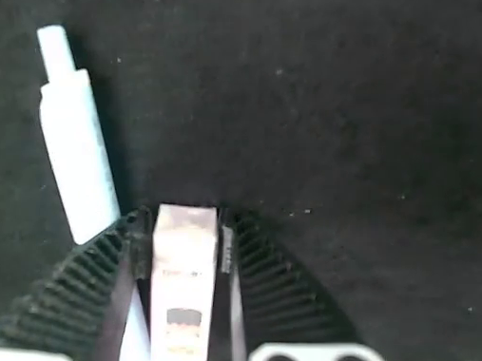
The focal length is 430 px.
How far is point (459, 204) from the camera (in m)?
0.117
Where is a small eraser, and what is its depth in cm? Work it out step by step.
Position in the image: (183, 308)
Opposite edges: (149, 299), (212, 303)
Apparent size = √((212 − 149)² + (303 − 299)²) = 63 px
Actual size ≈ 1.8 cm
Depth = focal length × actual size / apparent size = 430 × 1.8 / 63 = 12.3 cm
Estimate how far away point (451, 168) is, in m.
0.112
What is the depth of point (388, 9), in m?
0.095
